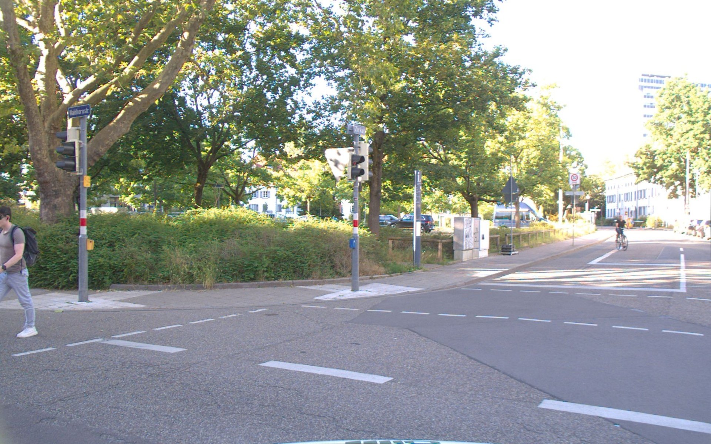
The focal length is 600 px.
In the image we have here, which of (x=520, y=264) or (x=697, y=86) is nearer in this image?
(x=520, y=264)

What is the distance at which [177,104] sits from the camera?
85.9 ft

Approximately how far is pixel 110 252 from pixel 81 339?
515 centimetres

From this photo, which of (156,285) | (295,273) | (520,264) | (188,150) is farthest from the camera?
(188,150)

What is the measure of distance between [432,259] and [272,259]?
26.1 feet

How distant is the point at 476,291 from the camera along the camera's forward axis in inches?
528

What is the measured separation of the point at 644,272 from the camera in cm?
1745

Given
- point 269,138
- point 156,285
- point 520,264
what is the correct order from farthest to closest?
point 269,138 → point 520,264 → point 156,285

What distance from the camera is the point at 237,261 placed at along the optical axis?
13.3 meters

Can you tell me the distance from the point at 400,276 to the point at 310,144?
9.80 meters

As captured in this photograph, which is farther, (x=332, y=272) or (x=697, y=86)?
(x=697, y=86)

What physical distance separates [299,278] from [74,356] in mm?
7133

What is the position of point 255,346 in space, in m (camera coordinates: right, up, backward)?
(-1.31, -1.53, -7.45)

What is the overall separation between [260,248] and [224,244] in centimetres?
94

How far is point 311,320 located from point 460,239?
39.8 ft

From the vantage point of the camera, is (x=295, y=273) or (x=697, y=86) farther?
(x=697, y=86)

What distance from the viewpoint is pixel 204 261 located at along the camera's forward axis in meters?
13.1

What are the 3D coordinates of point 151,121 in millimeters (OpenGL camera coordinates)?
(-8252, 3655, -23529)

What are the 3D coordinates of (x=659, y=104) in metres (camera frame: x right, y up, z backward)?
(39.18, 14.22, -78.57)

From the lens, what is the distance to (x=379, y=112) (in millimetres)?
19546

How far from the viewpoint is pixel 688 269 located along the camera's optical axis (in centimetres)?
1819

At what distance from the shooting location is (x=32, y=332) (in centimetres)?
807

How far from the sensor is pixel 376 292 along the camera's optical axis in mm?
13152
